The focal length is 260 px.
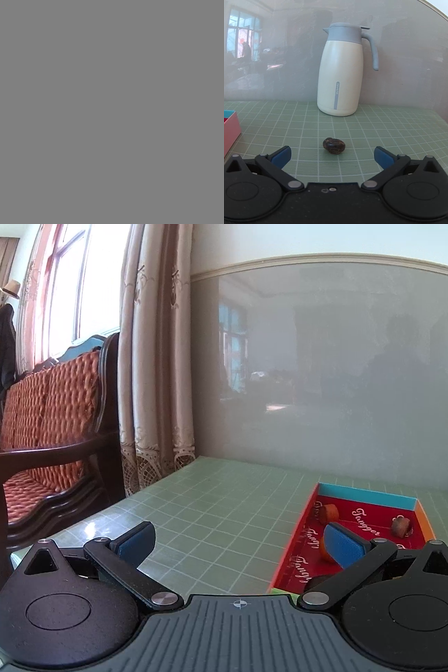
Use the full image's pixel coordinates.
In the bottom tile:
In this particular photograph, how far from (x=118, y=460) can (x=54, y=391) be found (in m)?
0.51

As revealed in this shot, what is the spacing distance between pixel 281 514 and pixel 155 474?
0.39 meters

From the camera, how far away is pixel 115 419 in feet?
2.44

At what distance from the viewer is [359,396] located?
0.52 meters

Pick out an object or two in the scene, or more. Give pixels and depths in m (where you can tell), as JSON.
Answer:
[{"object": "green gridded table", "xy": [206, 517], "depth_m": 0.391}, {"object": "red tray", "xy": [366, 493], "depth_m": 0.340}, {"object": "orange", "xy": [326, 555]}, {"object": "reddish-brown fruit", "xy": [329, 513], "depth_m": 0.342}]

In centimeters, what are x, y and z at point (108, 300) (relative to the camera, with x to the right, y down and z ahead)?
(-56.0, -71.1, 99.8)

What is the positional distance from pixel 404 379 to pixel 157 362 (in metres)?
0.61

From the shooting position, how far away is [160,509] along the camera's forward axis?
41.4cm

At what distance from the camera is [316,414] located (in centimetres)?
58.4

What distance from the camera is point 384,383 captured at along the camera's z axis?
1.597 ft

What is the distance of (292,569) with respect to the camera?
0.27 meters

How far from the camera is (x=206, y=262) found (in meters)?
0.63

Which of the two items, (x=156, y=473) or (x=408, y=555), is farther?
(x=156, y=473)

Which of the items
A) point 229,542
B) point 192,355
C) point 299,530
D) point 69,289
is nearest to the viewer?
point 299,530

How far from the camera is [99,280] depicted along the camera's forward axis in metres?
1.01

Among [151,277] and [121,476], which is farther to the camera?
[121,476]

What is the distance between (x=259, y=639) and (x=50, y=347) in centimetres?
201.2

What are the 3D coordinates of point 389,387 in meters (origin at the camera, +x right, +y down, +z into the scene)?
(0.370, -0.142, 0.482)
